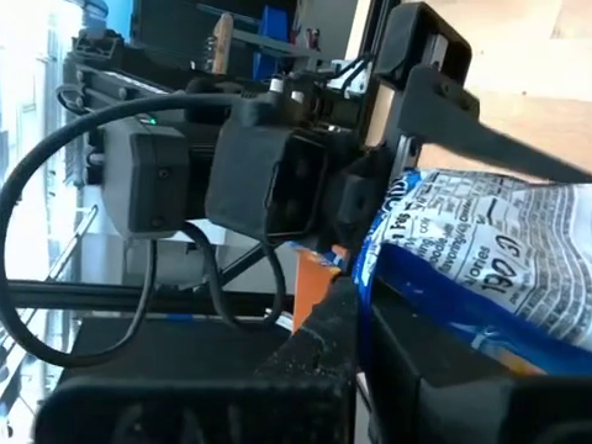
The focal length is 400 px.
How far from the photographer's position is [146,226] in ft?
0.666

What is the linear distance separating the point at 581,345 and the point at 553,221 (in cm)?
3.8

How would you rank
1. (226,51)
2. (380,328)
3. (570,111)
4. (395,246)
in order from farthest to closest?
(226,51) > (570,111) > (395,246) > (380,328)

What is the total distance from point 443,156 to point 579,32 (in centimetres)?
17.4

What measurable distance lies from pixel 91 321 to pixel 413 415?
152.48 inches

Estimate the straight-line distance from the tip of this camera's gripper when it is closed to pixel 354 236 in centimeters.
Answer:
9.0

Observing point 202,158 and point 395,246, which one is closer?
point 395,246

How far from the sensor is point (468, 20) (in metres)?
0.431

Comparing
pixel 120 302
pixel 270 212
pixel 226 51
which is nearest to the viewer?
pixel 270 212

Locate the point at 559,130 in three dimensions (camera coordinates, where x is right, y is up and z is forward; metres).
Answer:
(0.211, 0.074, 0.309)

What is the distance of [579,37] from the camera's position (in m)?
0.300

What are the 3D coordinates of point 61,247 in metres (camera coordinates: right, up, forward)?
(-2.510, -0.272, 4.331)

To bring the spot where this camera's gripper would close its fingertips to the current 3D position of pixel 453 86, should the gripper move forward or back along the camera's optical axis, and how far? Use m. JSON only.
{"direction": "forward", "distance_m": 0.069}

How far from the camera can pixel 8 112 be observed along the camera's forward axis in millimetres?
3561

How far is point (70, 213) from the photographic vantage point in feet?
14.509

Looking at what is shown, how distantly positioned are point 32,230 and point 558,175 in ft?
15.183

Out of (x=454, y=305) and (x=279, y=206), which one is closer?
(x=454, y=305)

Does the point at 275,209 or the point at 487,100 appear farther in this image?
the point at 487,100

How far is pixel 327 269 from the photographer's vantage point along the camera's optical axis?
659 millimetres

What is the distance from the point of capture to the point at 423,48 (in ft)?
0.595

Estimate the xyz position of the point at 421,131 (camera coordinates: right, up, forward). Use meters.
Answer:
(0.054, 0.039, 0.169)

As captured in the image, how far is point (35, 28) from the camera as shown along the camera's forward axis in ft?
11.961

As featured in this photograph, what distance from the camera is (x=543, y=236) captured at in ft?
0.369

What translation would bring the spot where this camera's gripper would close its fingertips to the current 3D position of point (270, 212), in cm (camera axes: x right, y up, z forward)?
(-2.6, 2.3, 5.9)

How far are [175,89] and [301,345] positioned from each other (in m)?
0.501

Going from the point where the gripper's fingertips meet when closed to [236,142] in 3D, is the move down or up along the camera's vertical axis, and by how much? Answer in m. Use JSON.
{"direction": "up", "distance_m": 0.054}

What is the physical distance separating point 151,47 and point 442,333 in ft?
15.851
